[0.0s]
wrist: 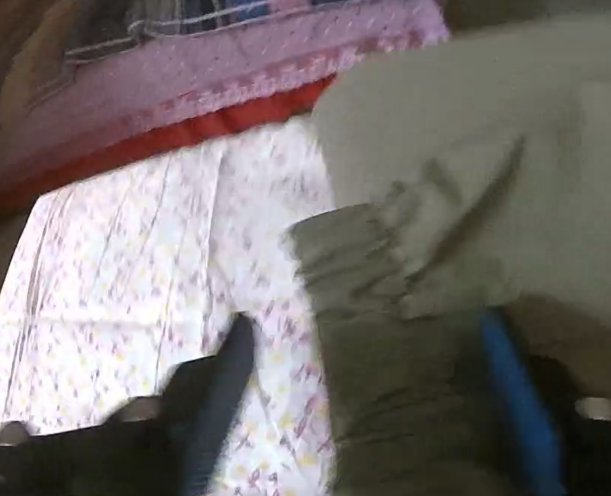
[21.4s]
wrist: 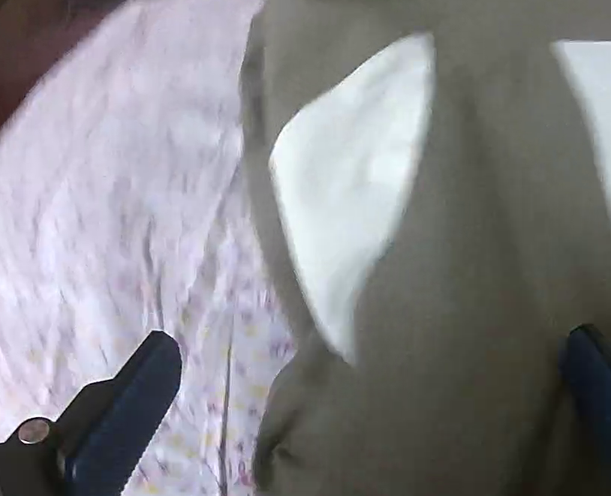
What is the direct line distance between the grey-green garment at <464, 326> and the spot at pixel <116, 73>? The estimated distance from the spot at pixel <116, 73> to the grey-green garment at <464, 326> is 314 millimeters.
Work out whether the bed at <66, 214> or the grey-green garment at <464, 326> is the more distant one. Of the pair the bed at <66, 214> and the grey-green garment at <464, 326>, the one farther out is the bed.
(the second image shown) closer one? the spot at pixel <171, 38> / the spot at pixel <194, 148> Depth-wise, of the spot at pixel <171, 38> and the spot at pixel <194, 148>, the nearer is the spot at pixel <194, 148>.
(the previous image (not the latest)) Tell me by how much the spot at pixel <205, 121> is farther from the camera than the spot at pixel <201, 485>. Subtracting the depth of the spot at pixel <201, 485> from that of the spot at pixel <205, 121> gives 1112 millimeters.
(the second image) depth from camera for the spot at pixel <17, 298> The range from the camera to the spot at pixel <17, 298> is 186 millimeters.
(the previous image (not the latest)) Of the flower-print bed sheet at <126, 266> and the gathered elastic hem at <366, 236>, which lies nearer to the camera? The flower-print bed sheet at <126, 266> and the gathered elastic hem at <366, 236> differ in depth, and the closer of them is the gathered elastic hem.
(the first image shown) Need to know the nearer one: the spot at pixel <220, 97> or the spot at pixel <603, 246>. The nearer to the camera, of the spot at pixel <220, 97> and the spot at pixel <603, 246>, is the spot at pixel <603, 246>.
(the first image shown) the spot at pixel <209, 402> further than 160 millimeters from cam No.
